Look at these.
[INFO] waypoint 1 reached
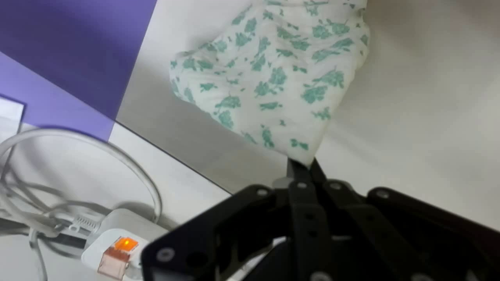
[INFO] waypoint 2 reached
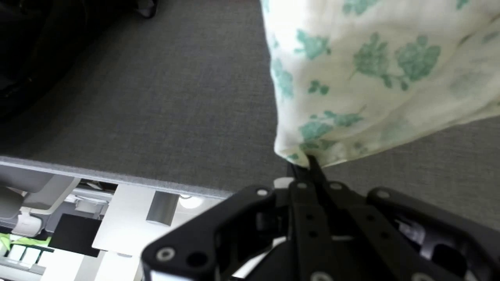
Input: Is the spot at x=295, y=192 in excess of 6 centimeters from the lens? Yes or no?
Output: yes
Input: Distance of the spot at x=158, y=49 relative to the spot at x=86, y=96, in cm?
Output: 15.1 centimeters
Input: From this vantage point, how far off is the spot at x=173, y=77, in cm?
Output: 49.3 centimeters
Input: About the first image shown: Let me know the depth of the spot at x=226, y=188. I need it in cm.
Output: 40.5 centimeters
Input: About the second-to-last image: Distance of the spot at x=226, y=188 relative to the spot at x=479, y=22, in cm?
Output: 38.7 centimeters
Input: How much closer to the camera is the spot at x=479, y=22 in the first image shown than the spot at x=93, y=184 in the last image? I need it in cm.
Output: 268.0 centimeters
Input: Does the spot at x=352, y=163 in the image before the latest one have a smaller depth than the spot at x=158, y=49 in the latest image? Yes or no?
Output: yes
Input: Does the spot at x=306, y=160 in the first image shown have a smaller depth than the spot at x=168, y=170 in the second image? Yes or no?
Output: yes
